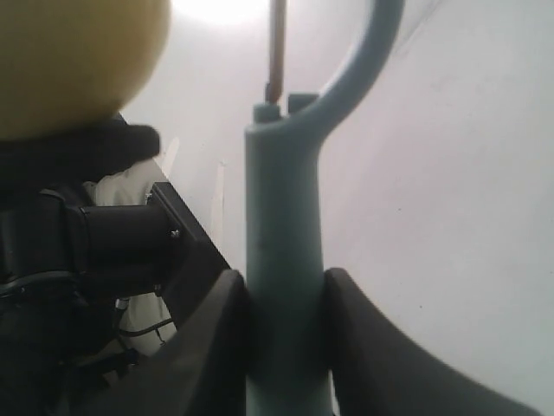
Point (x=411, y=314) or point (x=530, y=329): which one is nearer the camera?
point (x=530, y=329)
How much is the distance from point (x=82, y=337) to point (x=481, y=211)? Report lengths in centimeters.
86.7 centimeters
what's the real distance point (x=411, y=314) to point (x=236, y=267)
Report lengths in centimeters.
18.0 centimeters
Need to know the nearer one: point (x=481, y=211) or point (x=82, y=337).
point (x=481, y=211)
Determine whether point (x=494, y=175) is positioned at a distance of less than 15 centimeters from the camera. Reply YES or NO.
NO
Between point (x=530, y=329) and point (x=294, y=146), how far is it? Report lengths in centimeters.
16.9 centimeters
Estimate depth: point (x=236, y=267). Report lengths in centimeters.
39.0 centimeters
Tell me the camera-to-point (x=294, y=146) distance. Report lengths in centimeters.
11.1 centimeters
